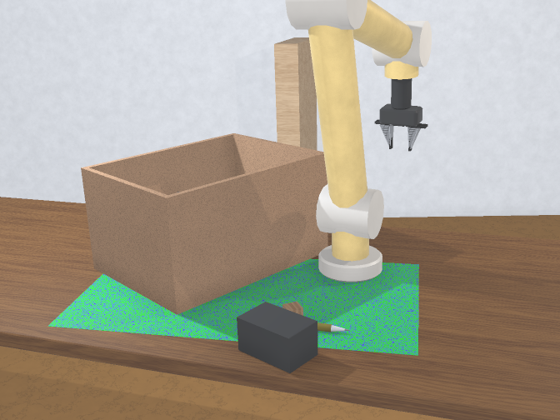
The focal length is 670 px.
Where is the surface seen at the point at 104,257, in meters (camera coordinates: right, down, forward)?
(-0.357, 0.096, 1.356)

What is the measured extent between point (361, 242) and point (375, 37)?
0.389m

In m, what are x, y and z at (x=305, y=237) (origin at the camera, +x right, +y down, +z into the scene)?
(0.053, 0.058, 1.396)

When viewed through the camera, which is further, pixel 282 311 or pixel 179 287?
pixel 179 287

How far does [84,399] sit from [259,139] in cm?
152.6

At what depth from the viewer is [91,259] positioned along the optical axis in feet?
4.768

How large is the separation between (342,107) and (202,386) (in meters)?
1.735

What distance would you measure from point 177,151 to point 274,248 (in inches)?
12.96

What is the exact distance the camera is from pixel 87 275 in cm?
137.4

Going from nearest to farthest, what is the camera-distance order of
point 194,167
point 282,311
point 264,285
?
point 282,311 → point 264,285 → point 194,167

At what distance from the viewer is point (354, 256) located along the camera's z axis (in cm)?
131.3

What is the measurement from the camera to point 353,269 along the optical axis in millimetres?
1293

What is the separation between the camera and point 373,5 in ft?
3.946

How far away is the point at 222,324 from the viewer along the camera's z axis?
1.159 metres

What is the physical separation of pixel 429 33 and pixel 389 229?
447 millimetres

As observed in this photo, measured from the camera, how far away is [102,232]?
1337 mm

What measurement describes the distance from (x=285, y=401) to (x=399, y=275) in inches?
52.37

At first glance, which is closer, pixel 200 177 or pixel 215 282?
pixel 215 282

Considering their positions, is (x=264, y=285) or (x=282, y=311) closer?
(x=282, y=311)

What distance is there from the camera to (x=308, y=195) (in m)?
1.374

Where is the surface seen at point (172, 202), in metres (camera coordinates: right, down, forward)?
(-0.184, -0.012, 1.137)

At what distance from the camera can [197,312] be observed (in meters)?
1.206

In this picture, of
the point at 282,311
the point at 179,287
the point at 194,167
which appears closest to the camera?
the point at 282,311
